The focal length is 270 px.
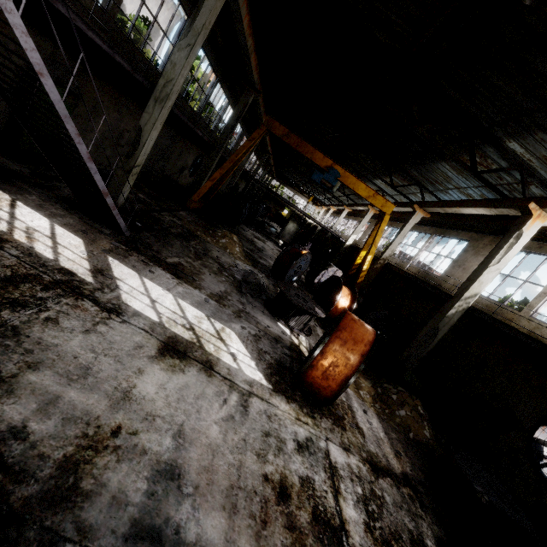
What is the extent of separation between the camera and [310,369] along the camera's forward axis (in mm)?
5574

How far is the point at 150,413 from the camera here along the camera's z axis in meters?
3.61

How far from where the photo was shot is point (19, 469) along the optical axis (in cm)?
241

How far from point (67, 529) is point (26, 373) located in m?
1.71

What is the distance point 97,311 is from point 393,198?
26047 mm

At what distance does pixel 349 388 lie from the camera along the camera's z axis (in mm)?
7863

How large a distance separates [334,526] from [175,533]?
2293mm

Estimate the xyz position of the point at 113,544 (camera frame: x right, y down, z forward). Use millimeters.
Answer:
(-1381, 2332, 2357)

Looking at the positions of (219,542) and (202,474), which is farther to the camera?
(202,474)

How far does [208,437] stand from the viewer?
12.5 ft

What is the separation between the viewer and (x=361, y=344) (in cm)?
554

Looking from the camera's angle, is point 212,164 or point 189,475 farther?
point 212,164

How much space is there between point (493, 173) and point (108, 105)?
16.5 metres

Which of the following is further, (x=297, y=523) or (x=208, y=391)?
(x=208, y=391)

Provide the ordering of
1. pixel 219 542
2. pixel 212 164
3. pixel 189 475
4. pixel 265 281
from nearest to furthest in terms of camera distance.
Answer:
1. pixel 219 542
2. pixel 189 475
3. pixel 265 281
4. pixel 212 164

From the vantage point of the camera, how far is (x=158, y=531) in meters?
2.61

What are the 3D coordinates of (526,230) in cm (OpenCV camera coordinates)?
(853, -145, 921)

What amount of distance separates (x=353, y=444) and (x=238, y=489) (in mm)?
3161

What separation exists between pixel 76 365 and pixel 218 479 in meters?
2.33

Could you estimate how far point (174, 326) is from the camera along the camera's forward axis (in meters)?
5.53

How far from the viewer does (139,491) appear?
2.79 m

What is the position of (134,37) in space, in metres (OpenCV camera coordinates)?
(-10.58, -18.01, 20.84)

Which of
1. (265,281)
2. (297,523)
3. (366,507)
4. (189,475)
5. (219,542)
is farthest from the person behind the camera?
(265,281)
